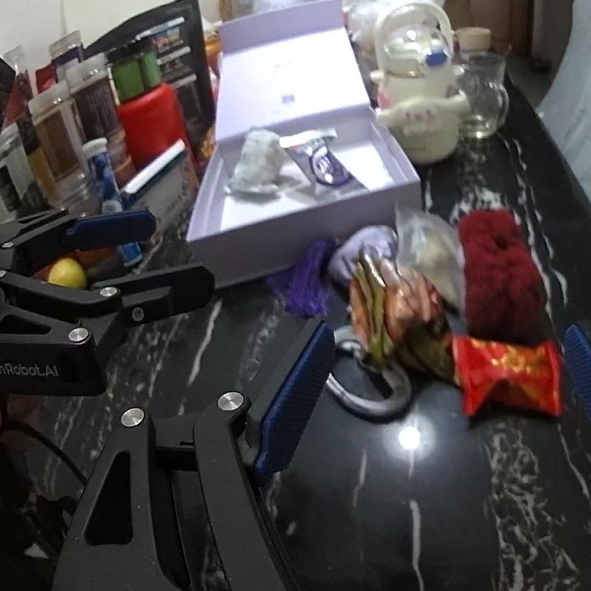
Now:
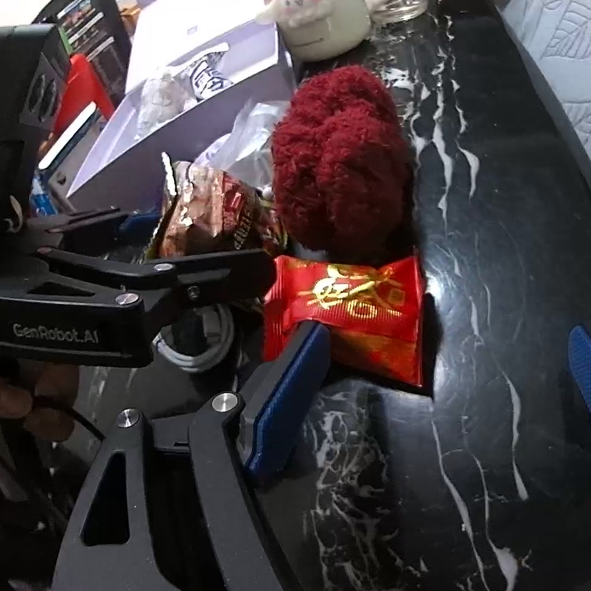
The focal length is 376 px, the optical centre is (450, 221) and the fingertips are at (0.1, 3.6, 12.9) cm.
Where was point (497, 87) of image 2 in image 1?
[564, 218]
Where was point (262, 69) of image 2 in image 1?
[406, 183]
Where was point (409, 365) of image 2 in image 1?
[552, 405]
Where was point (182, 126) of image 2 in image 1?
[327, 212]
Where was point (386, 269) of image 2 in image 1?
[537, 348]
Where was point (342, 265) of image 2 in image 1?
[512, 344]
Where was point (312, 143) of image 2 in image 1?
[503, 270]
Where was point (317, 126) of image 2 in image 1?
[496, 256]
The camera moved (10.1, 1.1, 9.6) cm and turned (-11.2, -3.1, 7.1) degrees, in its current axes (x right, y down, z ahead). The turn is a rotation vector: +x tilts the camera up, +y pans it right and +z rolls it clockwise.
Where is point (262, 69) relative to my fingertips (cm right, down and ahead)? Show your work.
In image 1: (406, 183)
Lens distortion: too large to triangulate
Depth ~ 22.0 cm
Right of the camera ~ -12.9 cm
Down from the camera ~ -10.5 cm
Offset = (right, down, depth) - fingertips = (-12.9, -10.5, 22.0) - (0.1, 3.6, 12.9) = (-13.0, -14.1, 9.1) cm
Between the fingers? no
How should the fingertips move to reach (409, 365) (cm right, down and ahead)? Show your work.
In image 1: (552, 405)
Lens distortion: too large to triangulate
Depth ~ 12.5 cm
Right of the camera ~ -1.4 cm
Down from the camera ~ 5.1 cm
Offset = (right, down, depth) - fingertips = (-1.4, 5.1, 12.5) - (0.1, 3.6, 12.9) = (-1.5, 1.5, -0.4) cm
Between the fingers? maybe
